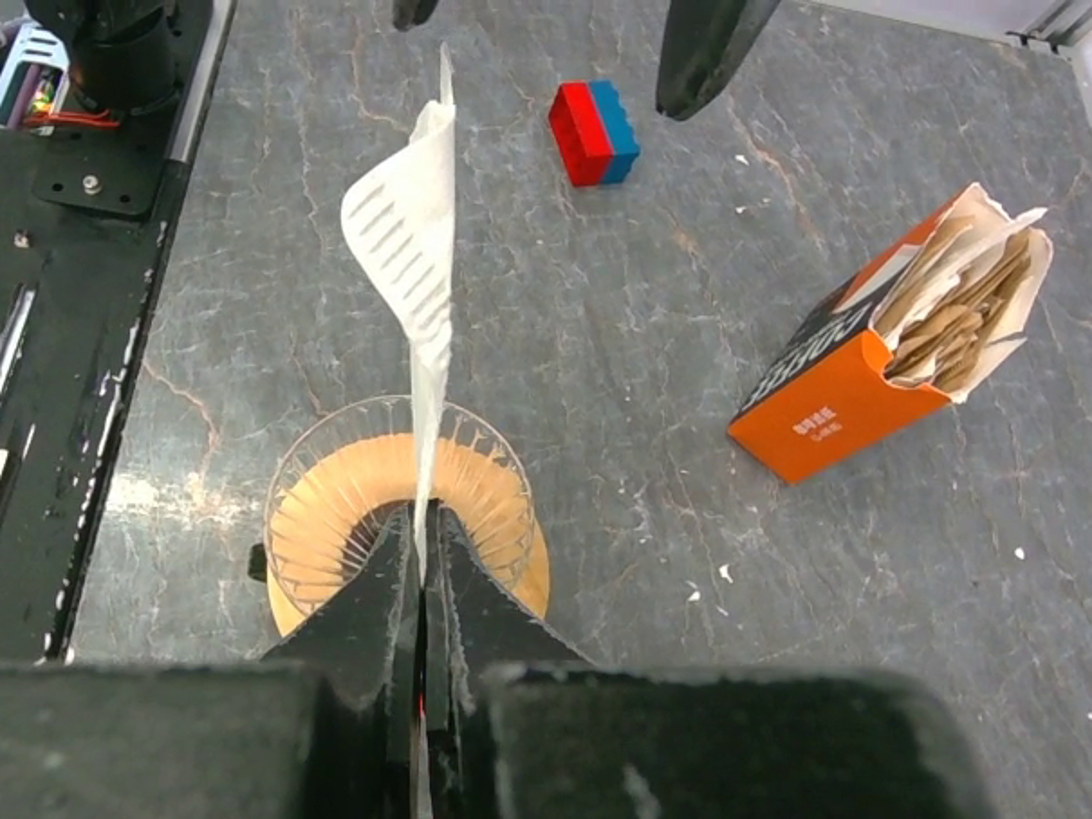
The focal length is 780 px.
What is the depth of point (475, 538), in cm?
33.5
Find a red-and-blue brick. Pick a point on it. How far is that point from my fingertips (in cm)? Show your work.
Where the fingertips would meet: pixel (424, 523), depth ~ 15.0 cm
Red-and-blue brick: pixel (587, 118), depth ~ 52.3 cm
Forward = object depth - fingertip depth = 52.3 - 15.0 = 37.3 cm
Right of the fingertips ~ 10.5 cm
Down from the fingertips ~ -23.0 cm
Total distance = sqrt(forward**2 + right**2 + down**2) = sqrt(37.3**2 + 10.5**2 + (-23.0)**2) = 45.1 cm
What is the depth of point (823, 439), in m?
0.426
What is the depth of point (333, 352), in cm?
46.6
